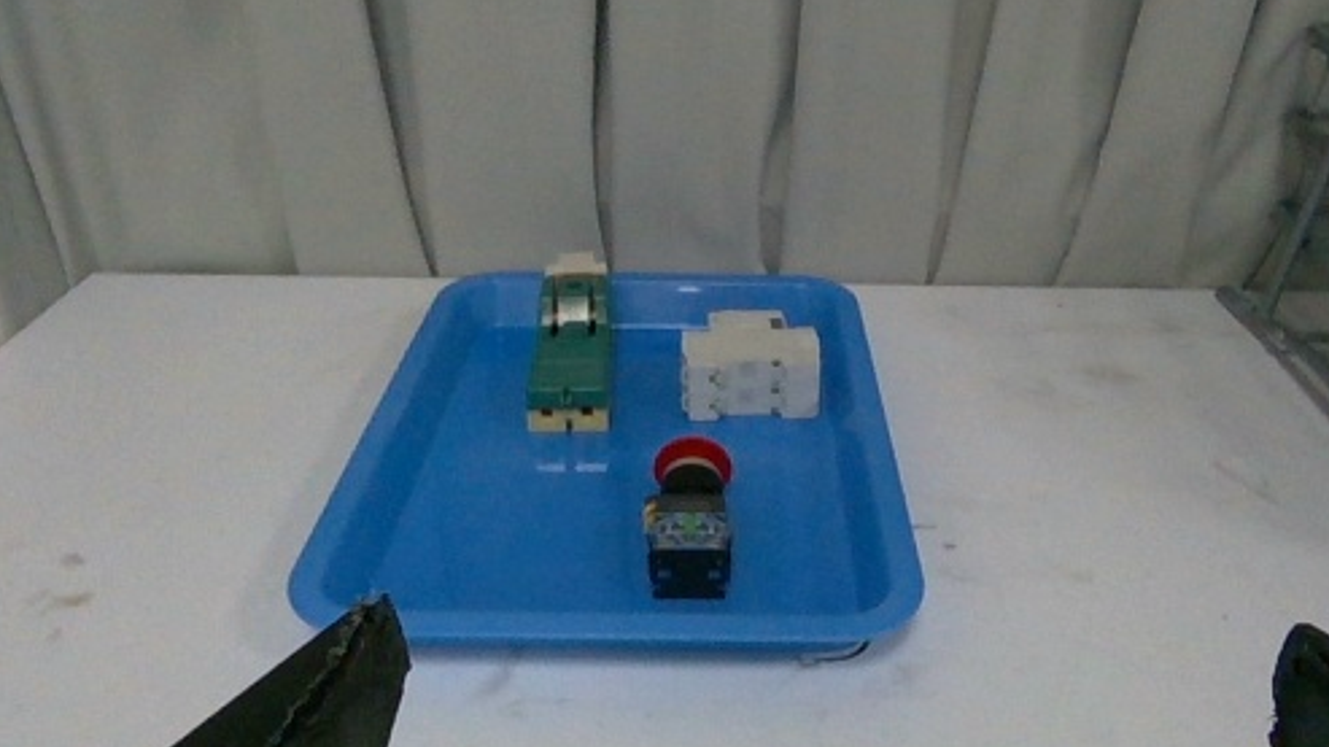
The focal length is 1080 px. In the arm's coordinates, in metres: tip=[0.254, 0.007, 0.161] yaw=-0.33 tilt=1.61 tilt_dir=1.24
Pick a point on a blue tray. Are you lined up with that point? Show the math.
Blue tray: pixel (494, 527)
Where the gripper would land if lowered straight down: below the image
Offset right in the image ≈ -0.115 m
Offset up in the image ≈ 0.357 m
Image right, in the arm's axes = (cos(yaw), sin(yaw)) = (cos(-0.33), sin(-0.33)) = (0.946, -0.324)
Image up, in the arm's axes = (-sin(yaw), cos(yaw)) = (0.324, 0.946)
Move = offset right × image right + offset up × image up = -0.115 × (0.946, -0.324) + 0.357 × (0.324, 0.946) = (0.007, 0.375) m
Goal = tip + move = (0.254, 0.007) + (0.007, 0.375) = (0.261, 0.382) m
Distance to move = √(0.007² + 0.375²) = 0.375 m
Lined up (within 0.02 m)? 0.375 ≥ 0.02, so no
